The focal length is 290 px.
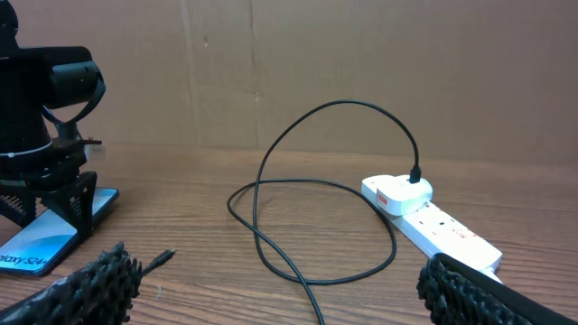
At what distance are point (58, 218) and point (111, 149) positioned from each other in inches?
12.83

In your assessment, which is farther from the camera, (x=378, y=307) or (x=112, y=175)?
(x=112, y=175)

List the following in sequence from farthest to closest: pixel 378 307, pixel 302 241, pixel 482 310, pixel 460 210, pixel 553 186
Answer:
1. pixel 553 186
2. pixel 460 210
3. pixel 302 241
4. pixel 378 307
5. pixel 482 310

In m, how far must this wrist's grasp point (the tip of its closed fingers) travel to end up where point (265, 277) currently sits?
0.249

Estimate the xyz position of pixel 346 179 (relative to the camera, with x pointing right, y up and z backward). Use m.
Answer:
(0.106, -0.032, -0.522)

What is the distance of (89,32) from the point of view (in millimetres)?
612

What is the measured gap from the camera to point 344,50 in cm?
54.2

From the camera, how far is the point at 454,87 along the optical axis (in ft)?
1.752

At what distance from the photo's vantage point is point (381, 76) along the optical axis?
0.549 m

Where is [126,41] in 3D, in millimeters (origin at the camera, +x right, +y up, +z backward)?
(-333, 251, -607)

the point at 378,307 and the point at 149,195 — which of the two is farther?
the point at 149,195

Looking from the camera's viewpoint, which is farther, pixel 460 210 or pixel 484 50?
pixel 484 50

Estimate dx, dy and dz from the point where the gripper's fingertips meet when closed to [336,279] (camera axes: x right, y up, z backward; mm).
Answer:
(54, -93, -222)

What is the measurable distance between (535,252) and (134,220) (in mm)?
526

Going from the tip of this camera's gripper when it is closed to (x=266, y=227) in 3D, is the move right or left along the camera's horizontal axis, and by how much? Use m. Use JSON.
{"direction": "left", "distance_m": 0.027}

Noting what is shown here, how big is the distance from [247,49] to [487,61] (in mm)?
436

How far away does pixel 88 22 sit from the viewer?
0.604 m

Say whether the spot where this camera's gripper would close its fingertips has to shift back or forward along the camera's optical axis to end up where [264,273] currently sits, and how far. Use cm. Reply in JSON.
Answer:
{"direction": "forward", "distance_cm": 23.7}

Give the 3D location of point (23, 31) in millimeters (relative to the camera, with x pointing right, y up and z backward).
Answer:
(-578, 285, -638)

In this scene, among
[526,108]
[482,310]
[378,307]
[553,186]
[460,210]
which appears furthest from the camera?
[526,108]

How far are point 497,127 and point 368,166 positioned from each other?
253 millimetres

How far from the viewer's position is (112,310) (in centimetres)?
8.2

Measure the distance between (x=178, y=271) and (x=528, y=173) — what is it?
0.599m

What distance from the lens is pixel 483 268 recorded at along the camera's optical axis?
29.7cm

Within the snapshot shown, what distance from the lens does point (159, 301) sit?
0.979 ft

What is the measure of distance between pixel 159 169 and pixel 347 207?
373 mm

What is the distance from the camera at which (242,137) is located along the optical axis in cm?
65.1
